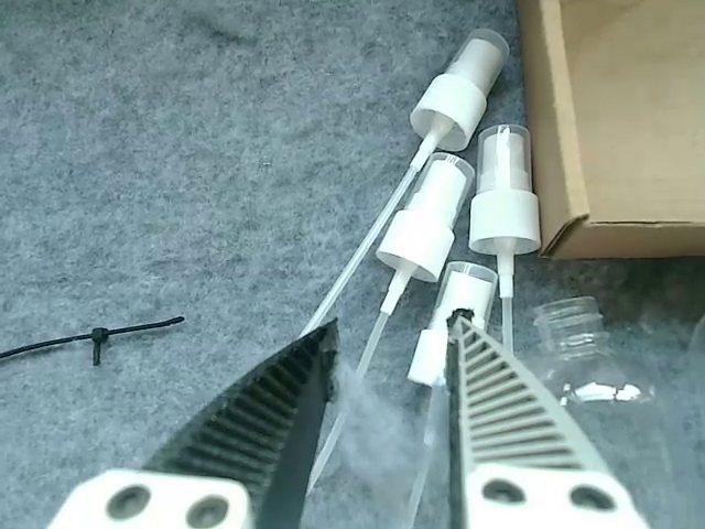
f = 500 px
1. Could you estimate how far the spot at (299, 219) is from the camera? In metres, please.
0.191 metres.
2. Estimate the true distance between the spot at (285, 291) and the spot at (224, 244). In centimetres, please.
3.2 centimetres.
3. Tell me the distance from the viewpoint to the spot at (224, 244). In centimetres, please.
19.4 centimetres.
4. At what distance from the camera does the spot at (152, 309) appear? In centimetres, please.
19.2 centimetres.
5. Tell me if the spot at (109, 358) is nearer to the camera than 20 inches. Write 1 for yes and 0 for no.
1
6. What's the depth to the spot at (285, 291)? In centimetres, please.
18.5 centimetres.
